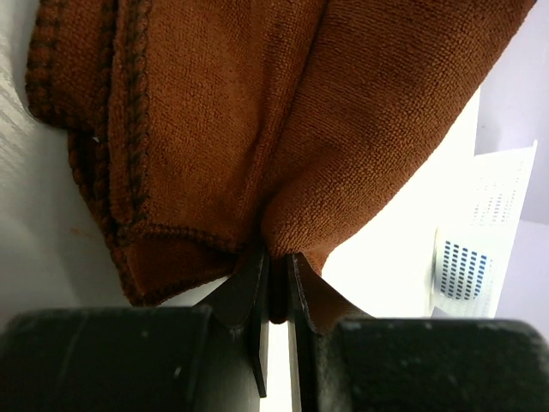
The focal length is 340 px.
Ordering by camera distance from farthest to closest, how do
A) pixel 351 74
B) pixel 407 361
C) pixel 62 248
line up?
pixel 351 74 → pixel 62 248 → pixel 407 361

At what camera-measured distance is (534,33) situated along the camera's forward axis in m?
0.536

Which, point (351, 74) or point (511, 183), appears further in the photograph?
point (511, 183)

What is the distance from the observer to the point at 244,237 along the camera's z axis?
5.25 inches

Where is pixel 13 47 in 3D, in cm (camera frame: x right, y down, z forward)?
(-6.5, -4.0, 8.1)

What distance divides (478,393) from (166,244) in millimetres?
102

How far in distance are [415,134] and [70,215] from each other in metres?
0.114

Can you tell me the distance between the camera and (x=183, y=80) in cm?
10.3

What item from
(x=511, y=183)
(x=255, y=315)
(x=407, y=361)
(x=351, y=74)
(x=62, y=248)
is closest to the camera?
(x=407, y=361)

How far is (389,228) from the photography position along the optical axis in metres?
0.349

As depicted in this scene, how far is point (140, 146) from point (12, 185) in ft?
0.109

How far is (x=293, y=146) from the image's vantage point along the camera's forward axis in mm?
129

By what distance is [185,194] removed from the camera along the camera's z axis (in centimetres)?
11.1

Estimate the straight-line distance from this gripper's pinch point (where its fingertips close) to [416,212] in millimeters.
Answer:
326

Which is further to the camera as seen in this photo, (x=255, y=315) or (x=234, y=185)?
(x=234, y=185)

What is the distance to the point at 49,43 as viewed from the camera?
82 millimetres

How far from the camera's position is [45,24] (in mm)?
81

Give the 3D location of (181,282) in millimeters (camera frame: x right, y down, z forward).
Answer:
(-35, 25, 118)

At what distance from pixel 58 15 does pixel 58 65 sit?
1.2 centimetres

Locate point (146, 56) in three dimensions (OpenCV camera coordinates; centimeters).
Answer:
(-3.7, -4.3, 9.2)

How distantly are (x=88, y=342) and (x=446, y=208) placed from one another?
2.061ft

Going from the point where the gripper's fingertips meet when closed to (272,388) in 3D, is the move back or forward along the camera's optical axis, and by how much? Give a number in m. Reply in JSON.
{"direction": "forward", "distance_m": 0.069}

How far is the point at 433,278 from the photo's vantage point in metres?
0.609

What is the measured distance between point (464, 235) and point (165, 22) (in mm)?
531

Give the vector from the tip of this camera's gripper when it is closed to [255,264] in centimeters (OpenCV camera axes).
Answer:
(-0.7, 0.0, -3.5)

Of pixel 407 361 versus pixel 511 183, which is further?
pixel 511 183

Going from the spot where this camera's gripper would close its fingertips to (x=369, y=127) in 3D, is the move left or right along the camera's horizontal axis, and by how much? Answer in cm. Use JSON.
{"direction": "right", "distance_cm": 3.2}
